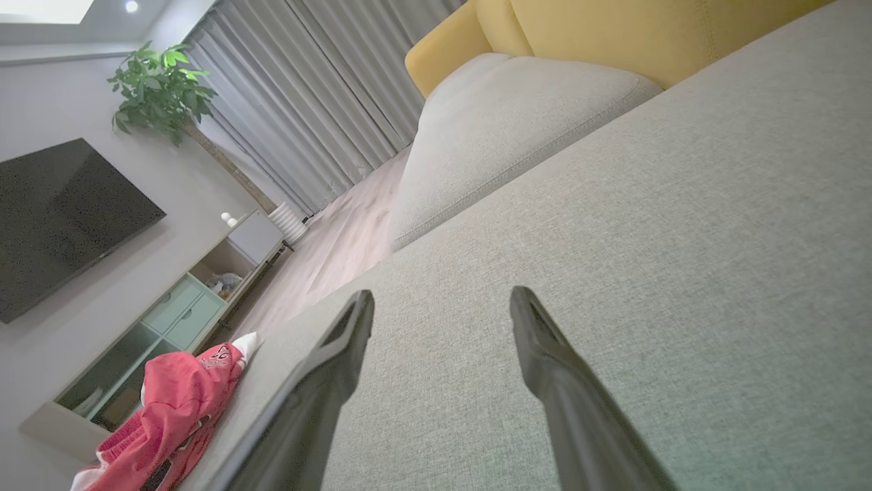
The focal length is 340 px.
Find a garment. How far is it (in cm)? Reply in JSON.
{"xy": [150, 454], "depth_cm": 34.6}
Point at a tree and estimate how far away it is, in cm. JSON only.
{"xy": [165, 94], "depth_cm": 260.3}
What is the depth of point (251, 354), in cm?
54.1
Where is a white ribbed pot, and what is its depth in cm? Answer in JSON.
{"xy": [283, 217], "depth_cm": 330.9}
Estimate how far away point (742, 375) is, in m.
0.14
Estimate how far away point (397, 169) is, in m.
3.05
